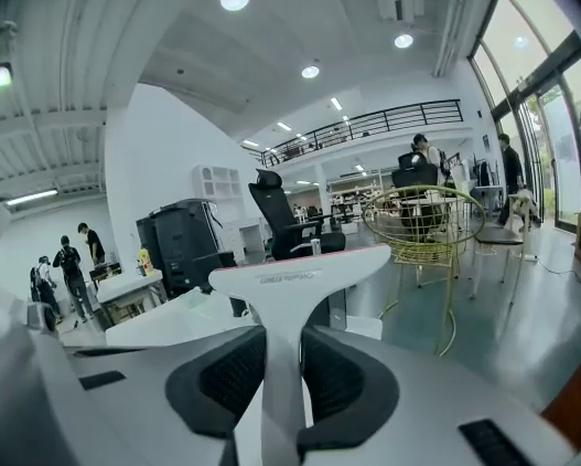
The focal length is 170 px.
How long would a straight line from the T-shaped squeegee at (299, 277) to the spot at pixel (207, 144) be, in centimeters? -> 380.5 centimeters
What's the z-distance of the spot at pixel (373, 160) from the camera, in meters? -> 4.649 meters
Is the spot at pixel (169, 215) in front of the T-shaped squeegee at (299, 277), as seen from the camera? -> no
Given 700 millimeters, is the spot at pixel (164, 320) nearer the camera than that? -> yes
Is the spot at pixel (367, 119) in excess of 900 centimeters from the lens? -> no
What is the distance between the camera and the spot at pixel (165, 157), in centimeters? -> 222.9 centimeters
